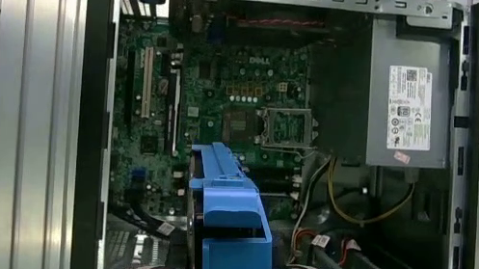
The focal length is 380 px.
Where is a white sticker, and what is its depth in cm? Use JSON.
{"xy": [410, 92], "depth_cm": 35.5}
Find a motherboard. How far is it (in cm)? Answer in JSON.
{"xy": [192, 89], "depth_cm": 48.1}
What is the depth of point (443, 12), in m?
0.346
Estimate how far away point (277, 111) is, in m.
0.486
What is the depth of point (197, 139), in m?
0.480
